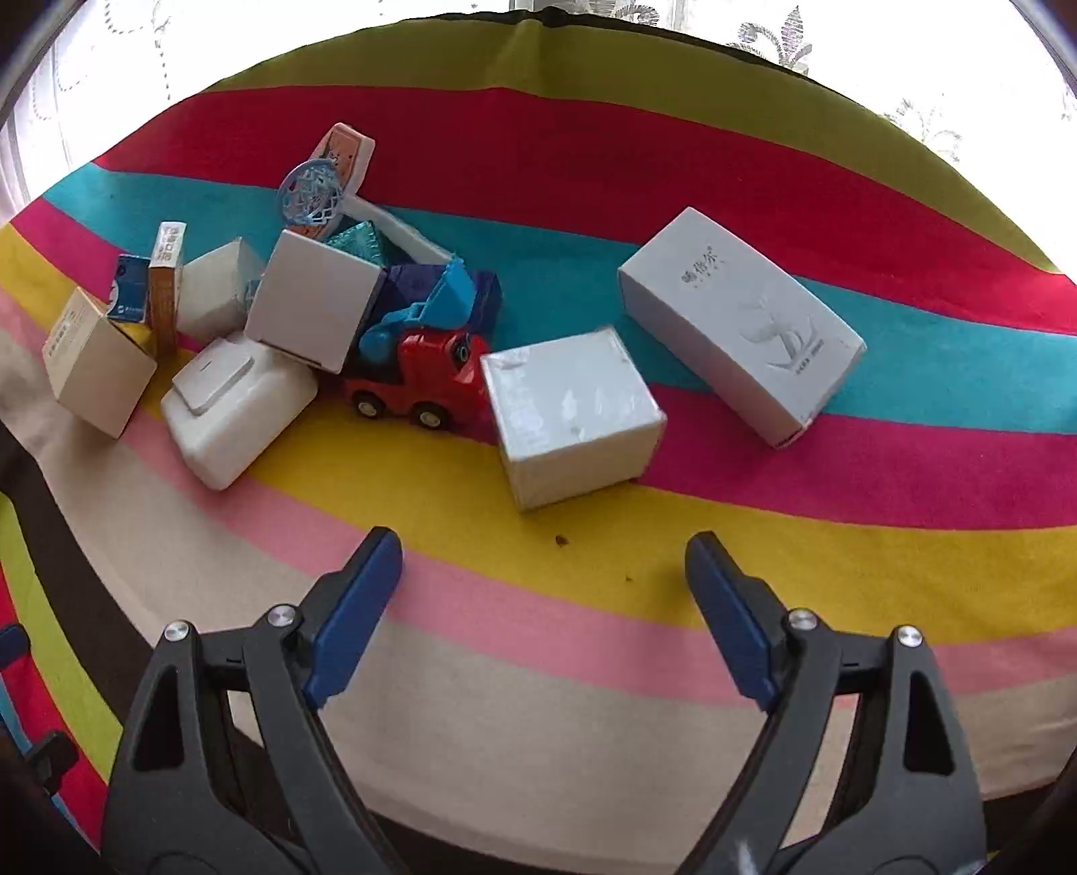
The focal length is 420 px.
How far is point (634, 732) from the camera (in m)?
0.091
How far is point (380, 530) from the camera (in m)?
0.111
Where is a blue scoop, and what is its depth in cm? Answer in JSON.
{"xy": [447, 299], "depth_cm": 13.2}
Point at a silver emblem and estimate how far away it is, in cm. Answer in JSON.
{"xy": [777, 333], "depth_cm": 11.8}
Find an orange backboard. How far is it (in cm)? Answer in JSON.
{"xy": [323, 181], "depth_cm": 15.3}
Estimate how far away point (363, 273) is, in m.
0.129
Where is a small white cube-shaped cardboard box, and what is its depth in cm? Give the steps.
Location: (573, 414)
Opposite edges: (499, 434), (651, 395)
Apparent size = √((651 − 499)² + (434 − 395)²) = 157 px
Actual size ≈ 4.6 cm
Distance = focal length × actual size / apparent size = 420 × 4.6 / 157 = 12.3 cm
